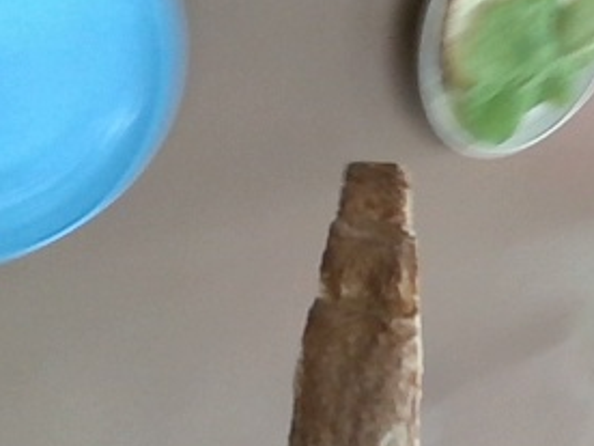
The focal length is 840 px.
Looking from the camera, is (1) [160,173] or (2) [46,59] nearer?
(2) [46,59]

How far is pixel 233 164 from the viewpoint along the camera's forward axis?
1.719 feet

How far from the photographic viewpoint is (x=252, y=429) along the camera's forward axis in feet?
2.139

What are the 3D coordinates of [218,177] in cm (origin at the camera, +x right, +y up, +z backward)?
(-4.6, 2.7, -52.2)

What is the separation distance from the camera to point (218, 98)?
495 millimetres

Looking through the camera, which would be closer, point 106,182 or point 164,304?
point 106,182

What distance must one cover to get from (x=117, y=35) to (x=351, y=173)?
0.309m

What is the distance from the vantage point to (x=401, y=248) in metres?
0.141

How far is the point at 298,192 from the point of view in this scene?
56.3 cm

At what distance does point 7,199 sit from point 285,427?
317mm

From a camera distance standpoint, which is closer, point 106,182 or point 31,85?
point 31,85

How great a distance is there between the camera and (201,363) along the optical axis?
0.589 m

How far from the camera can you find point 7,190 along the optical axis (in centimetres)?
44.5

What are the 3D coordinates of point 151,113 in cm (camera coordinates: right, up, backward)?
(-7.5, 5.8, -45.8)

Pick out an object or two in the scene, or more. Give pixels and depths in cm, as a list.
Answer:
- slice (354, 395): 12.3 cm
- beige plate (442, 106): 57.3 cm

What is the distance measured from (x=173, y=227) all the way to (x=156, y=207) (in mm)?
19

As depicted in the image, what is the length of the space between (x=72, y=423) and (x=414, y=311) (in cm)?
46.2

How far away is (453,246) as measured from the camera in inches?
26.79
